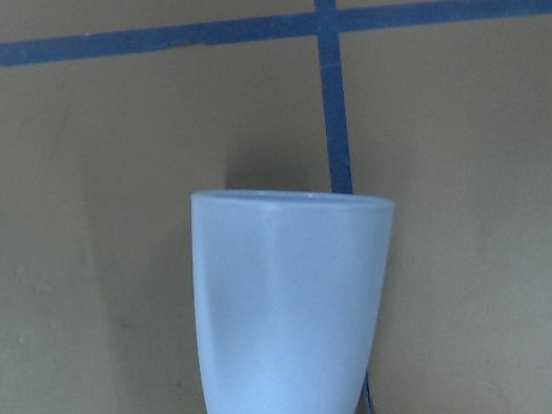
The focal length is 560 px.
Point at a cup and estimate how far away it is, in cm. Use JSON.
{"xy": [290, 264], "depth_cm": 19.0}
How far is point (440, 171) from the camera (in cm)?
26.1
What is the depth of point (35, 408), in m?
0.261
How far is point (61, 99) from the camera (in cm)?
24.6
